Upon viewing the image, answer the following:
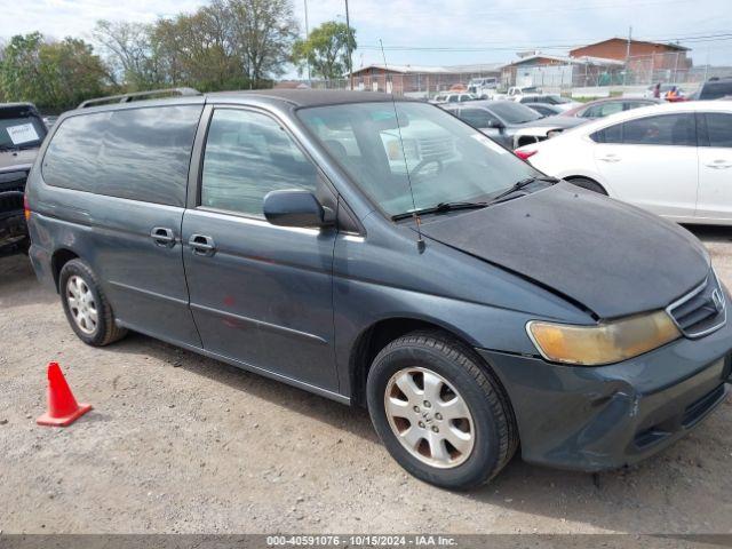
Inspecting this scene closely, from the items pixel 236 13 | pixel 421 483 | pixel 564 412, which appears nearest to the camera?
pixel 564 412

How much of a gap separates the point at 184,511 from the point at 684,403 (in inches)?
88.1

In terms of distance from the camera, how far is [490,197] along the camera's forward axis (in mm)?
3379

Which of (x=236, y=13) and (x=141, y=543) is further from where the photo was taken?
(x=236, y=13)

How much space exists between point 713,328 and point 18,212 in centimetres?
655

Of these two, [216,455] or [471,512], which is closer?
[471,512]

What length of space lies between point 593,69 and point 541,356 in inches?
2286

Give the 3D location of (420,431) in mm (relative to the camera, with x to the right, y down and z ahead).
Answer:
(250, 725, 2900)

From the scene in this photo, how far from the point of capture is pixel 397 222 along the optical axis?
2938 millimetres

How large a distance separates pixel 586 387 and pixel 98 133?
3.69 metres

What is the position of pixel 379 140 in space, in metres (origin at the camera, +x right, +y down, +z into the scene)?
(0.07, -0.73, 3.42)

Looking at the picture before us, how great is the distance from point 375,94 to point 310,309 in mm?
1552

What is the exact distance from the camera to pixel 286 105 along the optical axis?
3400 millimetres

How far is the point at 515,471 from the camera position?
302cm

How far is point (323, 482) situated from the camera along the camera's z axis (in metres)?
3.06

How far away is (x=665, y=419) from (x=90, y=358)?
3896mm

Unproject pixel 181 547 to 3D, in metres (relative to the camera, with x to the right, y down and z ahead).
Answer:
(-0.79, 1.16, 2.69)

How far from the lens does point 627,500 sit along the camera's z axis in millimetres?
2771

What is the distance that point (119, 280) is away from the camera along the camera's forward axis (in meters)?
4.25

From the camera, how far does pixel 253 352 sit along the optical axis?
11.6ft

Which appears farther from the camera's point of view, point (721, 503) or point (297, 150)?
point (297, 150)

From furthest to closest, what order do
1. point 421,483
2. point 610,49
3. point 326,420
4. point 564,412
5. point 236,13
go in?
point 610,49, point 236,13, point 326,420, point 421,483, point 564,412

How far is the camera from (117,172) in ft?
13.8
